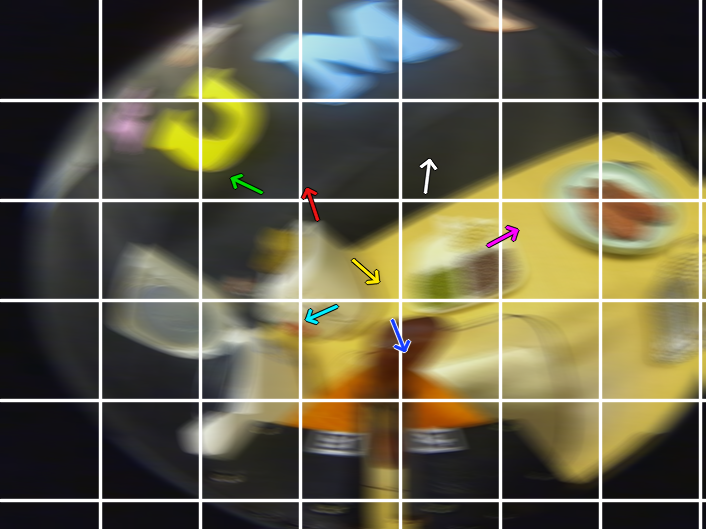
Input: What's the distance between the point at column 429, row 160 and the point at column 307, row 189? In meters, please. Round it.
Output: approx. 0.30 meters
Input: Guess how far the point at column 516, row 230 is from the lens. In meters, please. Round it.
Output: approx. 0.29 meters
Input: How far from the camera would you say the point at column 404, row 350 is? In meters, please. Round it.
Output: approx. 0.07 meters
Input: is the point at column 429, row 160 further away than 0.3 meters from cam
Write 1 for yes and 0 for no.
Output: 1
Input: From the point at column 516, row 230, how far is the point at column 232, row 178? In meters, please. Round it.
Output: approx. 0.64 meters
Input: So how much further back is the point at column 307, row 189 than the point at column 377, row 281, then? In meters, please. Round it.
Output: approx. 0.08 meters
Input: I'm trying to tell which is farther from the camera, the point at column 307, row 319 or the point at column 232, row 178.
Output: the point at column 232, row 178
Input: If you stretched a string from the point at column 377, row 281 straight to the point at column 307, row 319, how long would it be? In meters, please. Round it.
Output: approx. 0.16 meters
